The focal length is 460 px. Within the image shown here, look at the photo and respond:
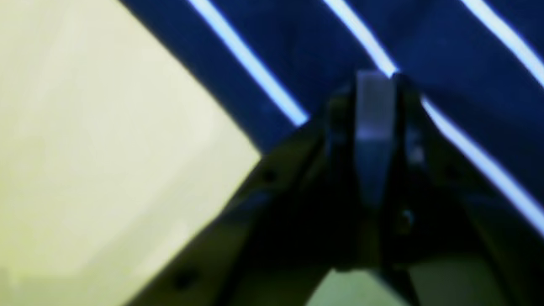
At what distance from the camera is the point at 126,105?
142 millimetres

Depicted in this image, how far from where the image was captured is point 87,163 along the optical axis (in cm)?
14.4

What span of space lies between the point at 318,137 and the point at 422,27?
60mm

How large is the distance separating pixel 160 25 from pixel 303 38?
42 millimetres

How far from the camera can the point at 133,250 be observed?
142mm

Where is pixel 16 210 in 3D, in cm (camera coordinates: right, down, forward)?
(-7.1, 1.6, 14.8)

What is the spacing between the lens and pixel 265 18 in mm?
137

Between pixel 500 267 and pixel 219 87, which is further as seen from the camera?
pixel 219 87

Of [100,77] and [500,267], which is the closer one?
[500,267]

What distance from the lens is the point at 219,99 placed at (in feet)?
0.46

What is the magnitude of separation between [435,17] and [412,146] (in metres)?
0.06

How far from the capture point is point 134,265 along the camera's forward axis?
14.2 centimetres

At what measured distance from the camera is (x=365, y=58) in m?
0.13

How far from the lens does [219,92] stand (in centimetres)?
14.0

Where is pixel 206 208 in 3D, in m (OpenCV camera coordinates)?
(-0.018, 0.016, 0.137)

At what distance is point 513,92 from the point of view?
126mm

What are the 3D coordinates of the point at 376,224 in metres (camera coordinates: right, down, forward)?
(0.024, 0.017, 0.103)

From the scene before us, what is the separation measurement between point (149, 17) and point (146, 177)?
0.155 feet

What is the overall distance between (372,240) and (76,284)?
0.09m

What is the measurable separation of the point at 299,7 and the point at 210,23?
27 millimetres

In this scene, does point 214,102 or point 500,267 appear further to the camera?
point 214,102
